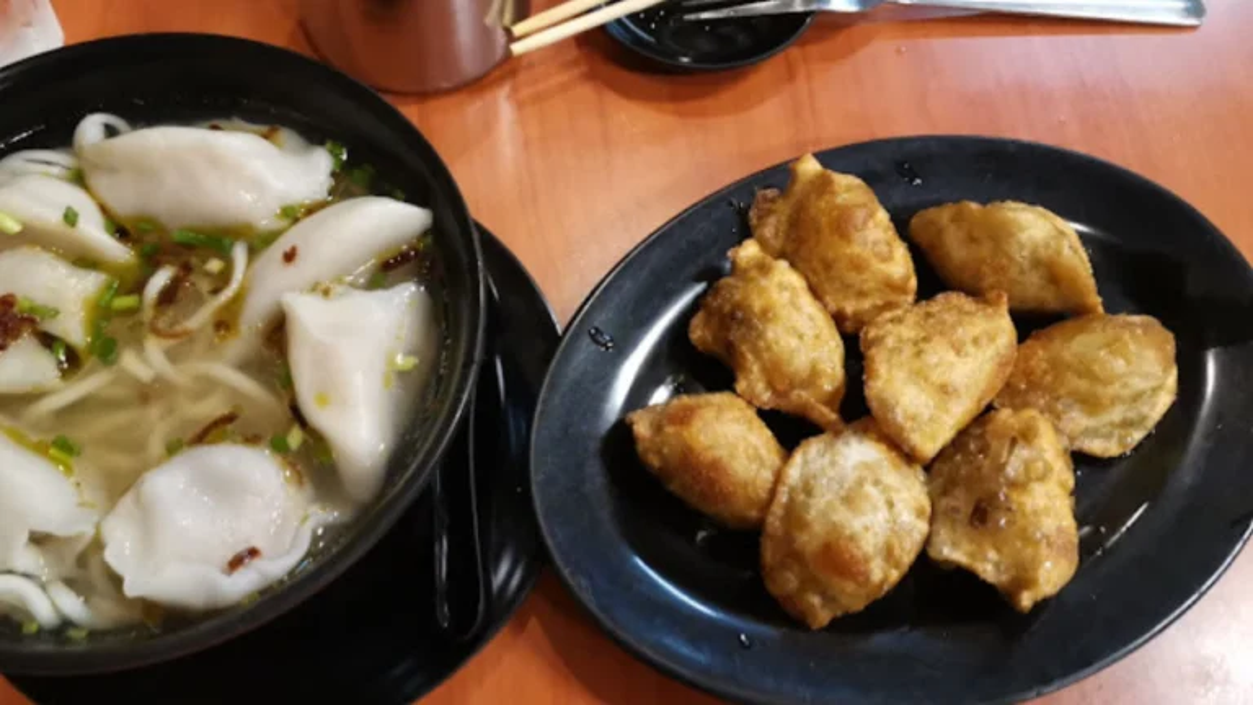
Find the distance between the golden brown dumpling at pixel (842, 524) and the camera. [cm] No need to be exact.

46

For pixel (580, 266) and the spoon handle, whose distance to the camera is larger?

pixel (580, 266)

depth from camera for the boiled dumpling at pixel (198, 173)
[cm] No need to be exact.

47

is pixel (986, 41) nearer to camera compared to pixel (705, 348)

no

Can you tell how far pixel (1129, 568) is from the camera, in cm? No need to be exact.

47

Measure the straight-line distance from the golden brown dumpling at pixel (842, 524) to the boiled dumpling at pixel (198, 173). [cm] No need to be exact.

22

